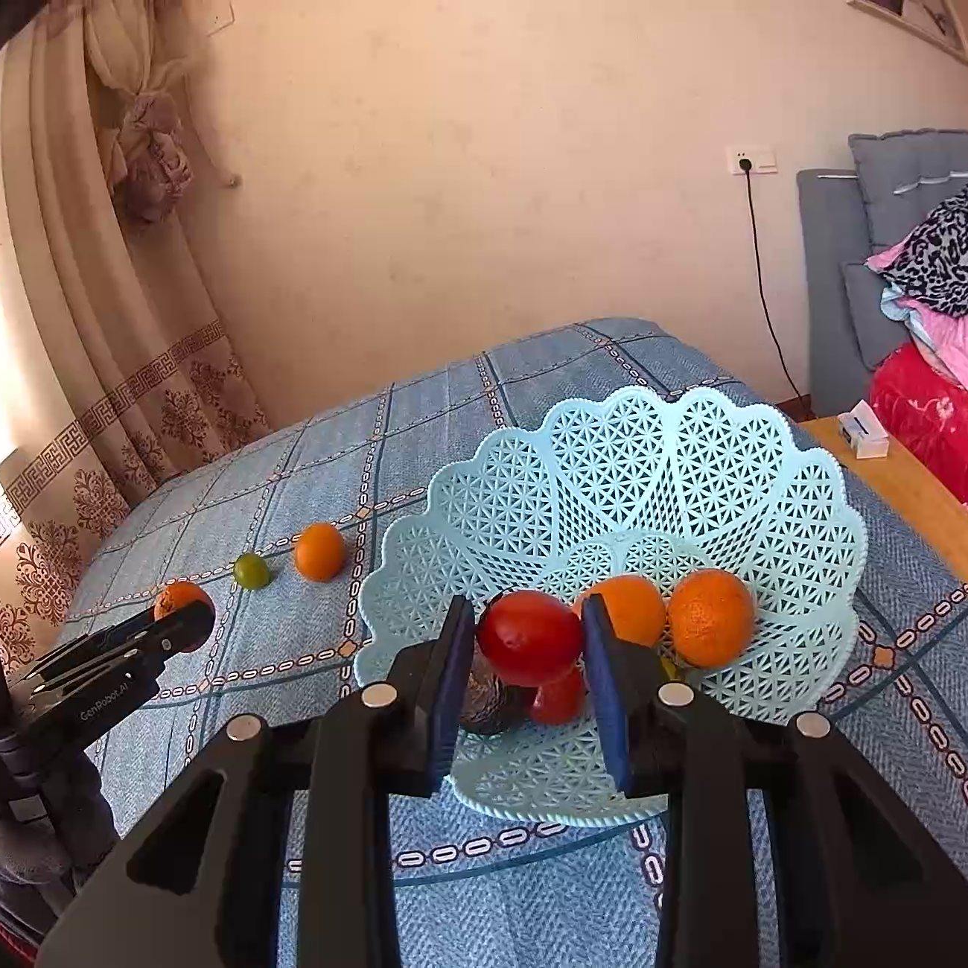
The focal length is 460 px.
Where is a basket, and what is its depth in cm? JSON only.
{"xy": [628, 482], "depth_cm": 25.5}
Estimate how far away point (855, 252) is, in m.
0.987
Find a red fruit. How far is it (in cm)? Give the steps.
Location: (529, 633)
Endpoints: (501, 597), (561, 677)
Size in the image = sqrt((561 - 501)**2 + (677 - 597)**2) = 100 px
True size ~ 2.6 cm
Depth = focal length * true size / size in the image = 460 * 2.6 / 100 = 12.0 cm
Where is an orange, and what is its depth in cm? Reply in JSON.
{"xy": [711, 610], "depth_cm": 15.5}
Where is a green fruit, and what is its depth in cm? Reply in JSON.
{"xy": [252, 572], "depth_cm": 29.9}
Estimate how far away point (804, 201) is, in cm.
100.2
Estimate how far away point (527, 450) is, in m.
0.267
